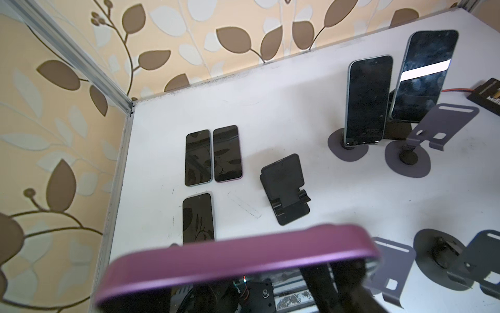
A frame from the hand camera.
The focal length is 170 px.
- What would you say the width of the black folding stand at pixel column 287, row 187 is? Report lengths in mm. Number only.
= 71
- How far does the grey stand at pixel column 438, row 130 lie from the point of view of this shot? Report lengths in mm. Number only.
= 312
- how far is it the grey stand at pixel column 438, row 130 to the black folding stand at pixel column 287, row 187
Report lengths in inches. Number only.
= 11.3
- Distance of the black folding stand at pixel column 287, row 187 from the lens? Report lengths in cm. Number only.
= 31.4
